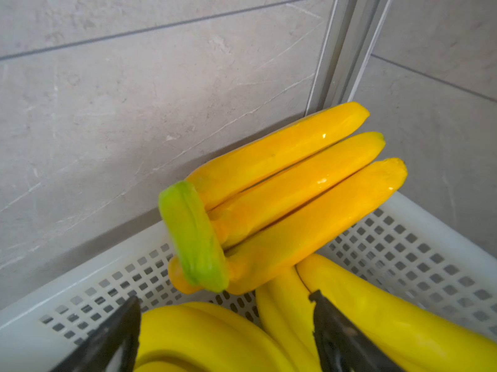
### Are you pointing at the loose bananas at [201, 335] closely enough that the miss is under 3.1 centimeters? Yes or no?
no

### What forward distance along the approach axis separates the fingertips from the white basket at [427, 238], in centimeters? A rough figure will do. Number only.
8

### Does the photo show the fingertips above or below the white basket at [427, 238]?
below

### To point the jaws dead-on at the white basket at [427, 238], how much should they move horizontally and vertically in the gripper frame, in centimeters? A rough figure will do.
right 17 and down 3

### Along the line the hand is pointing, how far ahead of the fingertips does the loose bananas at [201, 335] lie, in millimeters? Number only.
24

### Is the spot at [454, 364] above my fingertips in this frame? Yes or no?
no

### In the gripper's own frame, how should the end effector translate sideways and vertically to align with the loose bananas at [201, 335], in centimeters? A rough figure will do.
left 2 and down 6

